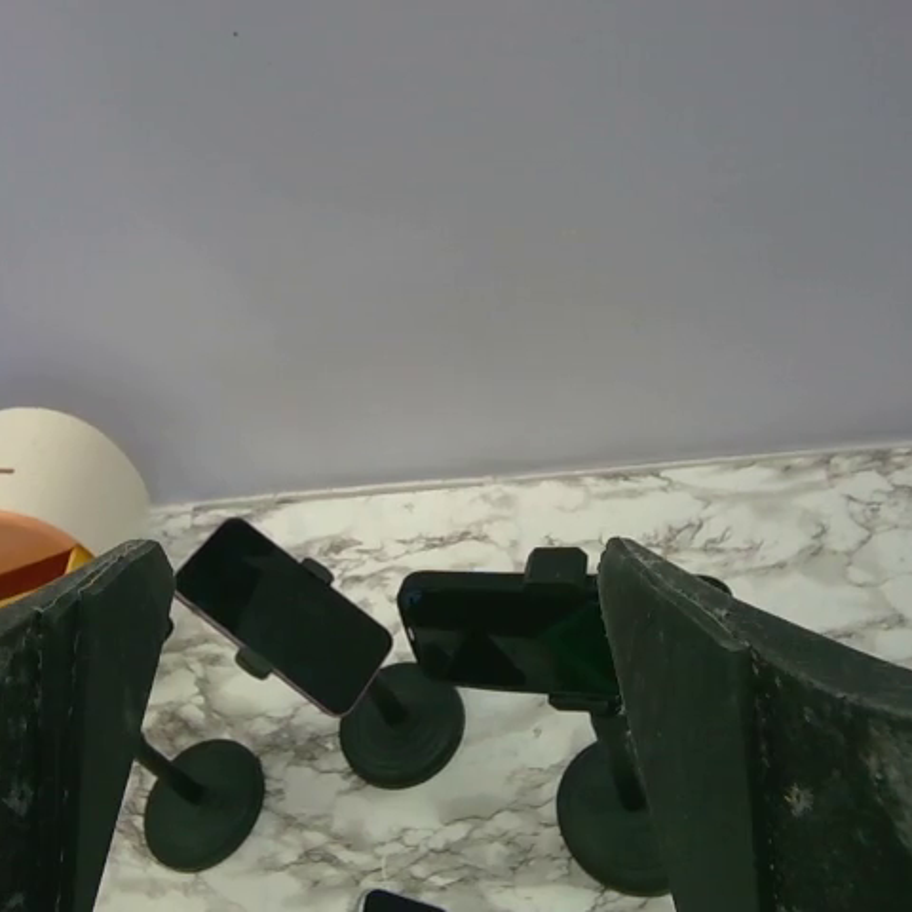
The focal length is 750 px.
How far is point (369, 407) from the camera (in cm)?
80.6
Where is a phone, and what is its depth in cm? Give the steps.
Position in the image: (244, 584)
Edges: (199, 548), (370, 682)
Size in the image = √((370 - 199)² + (682 - 548)²) = 217 px
Actual size ≈ 14.5 cm
Depth = focal length · actual size / size in the image = 750 · 14.5 / 217 = 50.1 cm
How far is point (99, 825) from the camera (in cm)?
11.6
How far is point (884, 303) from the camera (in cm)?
61.2
